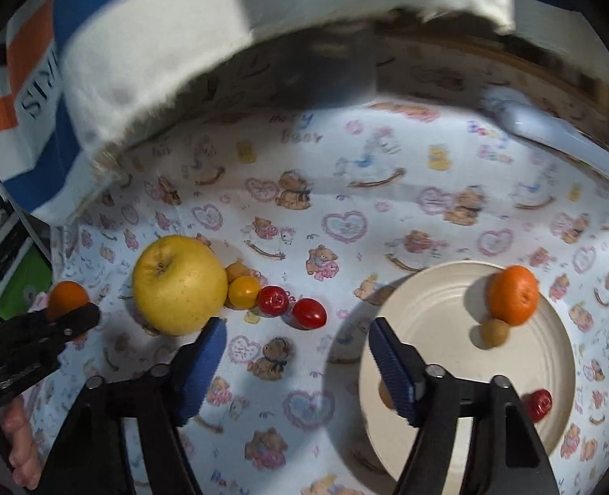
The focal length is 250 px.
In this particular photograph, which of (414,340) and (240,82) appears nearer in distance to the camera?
(414,340)

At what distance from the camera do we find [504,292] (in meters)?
0.144

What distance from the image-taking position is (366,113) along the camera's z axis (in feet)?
0.444

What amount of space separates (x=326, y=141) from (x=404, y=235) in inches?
3.71

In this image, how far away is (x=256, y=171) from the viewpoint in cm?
17.7

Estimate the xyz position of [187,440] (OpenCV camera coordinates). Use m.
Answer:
(-0.087, 0.145, 0.129)

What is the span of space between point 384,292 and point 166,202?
23.2 cm

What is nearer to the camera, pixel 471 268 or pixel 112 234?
pixel 471 268

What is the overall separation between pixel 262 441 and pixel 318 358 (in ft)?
0.250

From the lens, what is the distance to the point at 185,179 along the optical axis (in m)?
0.198

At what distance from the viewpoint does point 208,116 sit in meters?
0.181

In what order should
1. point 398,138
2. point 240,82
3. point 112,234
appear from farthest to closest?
point 112,234 → point 240,82 → point 398,138

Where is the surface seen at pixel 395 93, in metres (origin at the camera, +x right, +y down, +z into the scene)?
(0.074, -0.125, 0.164)

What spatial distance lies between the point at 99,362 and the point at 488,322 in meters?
0.373

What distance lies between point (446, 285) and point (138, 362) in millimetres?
290

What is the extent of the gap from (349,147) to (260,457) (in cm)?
21.5

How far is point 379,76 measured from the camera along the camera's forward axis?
0.615 ft

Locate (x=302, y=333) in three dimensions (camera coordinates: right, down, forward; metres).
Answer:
(-0.002, 0.069, 0.192)

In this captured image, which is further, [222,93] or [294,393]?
[222,93]

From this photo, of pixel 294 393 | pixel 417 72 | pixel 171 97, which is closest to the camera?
pixel 171 97

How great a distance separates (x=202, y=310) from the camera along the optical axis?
0.174 metres

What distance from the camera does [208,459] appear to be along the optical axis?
119 millimetres

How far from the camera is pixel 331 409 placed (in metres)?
0.144
